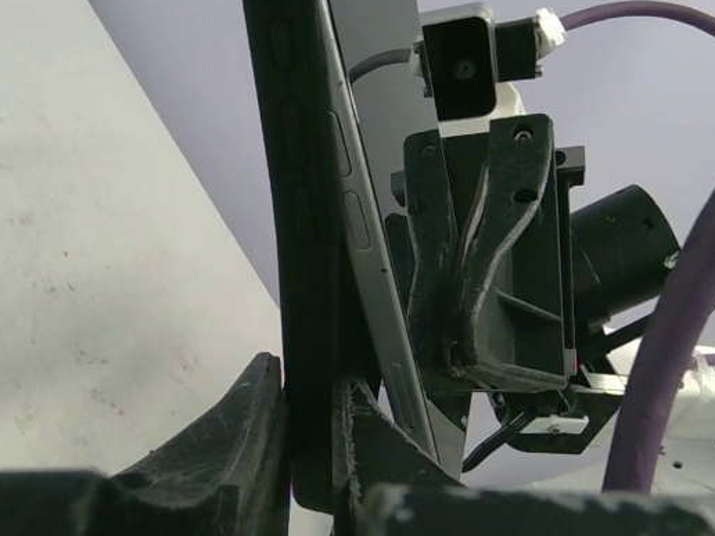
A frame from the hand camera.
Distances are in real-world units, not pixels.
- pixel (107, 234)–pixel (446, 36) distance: 35.1 centimetres
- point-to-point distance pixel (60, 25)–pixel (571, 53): 56.1 centimetres
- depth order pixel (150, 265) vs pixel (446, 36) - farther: pixel (150, 265)
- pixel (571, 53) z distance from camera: 71.6 centimetres
